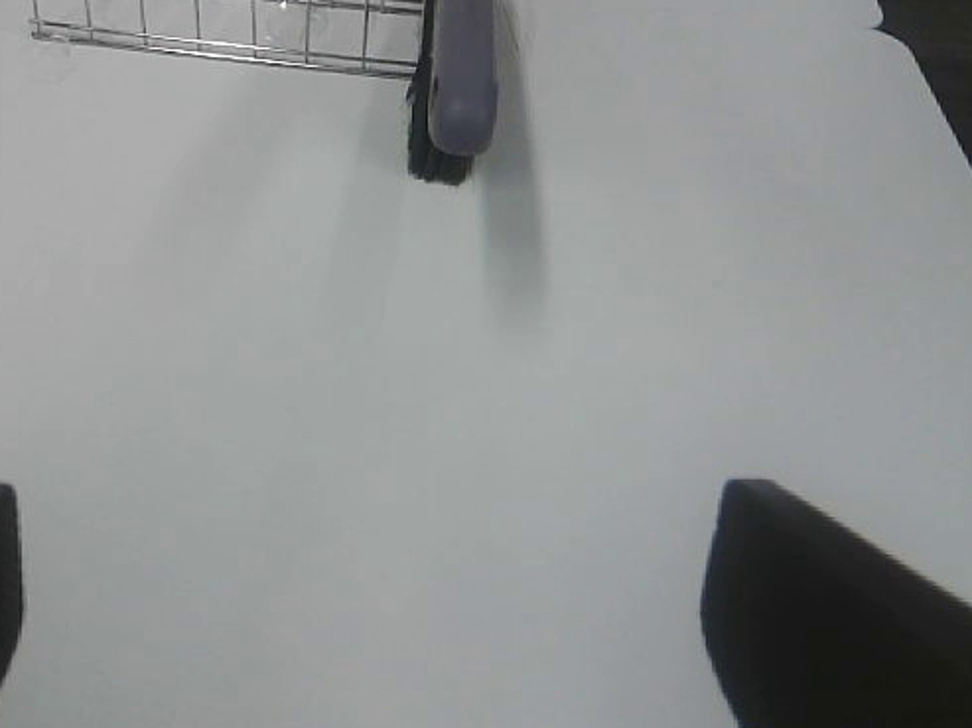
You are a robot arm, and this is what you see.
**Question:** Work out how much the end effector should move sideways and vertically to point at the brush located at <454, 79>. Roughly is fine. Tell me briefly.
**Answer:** Translate 43 mm to the right and 10 mm up.

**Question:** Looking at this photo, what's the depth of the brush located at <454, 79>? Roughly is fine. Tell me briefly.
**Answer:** Approximately 402 mm.

